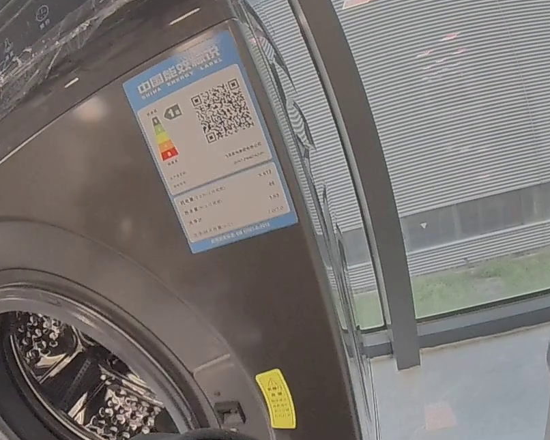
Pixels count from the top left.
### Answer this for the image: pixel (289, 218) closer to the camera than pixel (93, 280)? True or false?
true

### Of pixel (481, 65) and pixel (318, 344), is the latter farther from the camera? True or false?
false

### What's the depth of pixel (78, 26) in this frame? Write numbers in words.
eighteen centimetres

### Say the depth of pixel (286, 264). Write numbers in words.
twenty-one centimetres

